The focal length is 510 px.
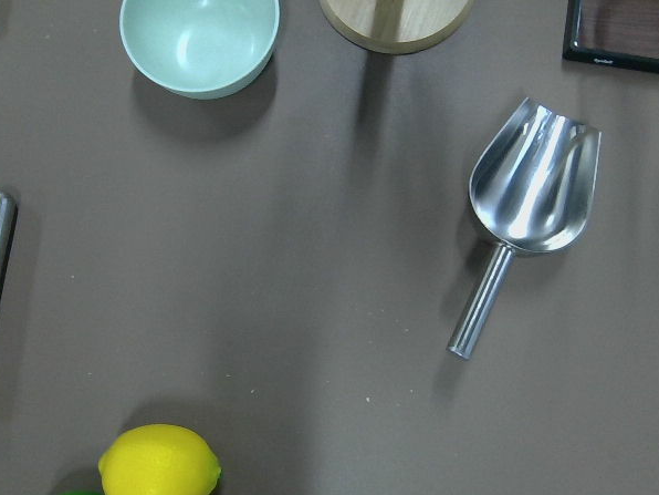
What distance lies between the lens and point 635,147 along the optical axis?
45.5 centimetres

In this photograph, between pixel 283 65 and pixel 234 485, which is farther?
pixel 283 65

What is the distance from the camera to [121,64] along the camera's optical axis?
48.0cm

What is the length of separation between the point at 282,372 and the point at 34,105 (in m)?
0.34

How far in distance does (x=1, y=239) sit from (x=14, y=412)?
0.491 ft

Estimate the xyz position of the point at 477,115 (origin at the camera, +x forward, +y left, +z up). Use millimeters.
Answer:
(463, -133, 119)

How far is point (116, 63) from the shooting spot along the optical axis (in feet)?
1.57

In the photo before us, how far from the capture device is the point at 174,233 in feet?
1.49

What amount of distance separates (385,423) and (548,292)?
0.582ft

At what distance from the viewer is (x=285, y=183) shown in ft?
1.50

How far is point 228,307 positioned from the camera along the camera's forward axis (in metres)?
0.44

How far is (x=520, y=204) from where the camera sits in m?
0.42

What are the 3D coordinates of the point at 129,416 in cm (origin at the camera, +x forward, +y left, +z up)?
(43.2, 16.9, -14.4)

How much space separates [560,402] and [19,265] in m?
0.48

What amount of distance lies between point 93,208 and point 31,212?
2.26 inches

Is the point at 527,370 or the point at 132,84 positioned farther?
the point at 132,84

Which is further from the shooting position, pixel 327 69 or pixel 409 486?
pixel 327 69

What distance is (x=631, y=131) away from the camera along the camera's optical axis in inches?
18.00

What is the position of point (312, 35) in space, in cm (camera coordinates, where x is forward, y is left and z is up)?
(47.9, 1.6, 19.8)

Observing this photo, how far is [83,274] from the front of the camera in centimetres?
45.1

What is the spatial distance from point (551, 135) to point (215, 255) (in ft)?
1.01
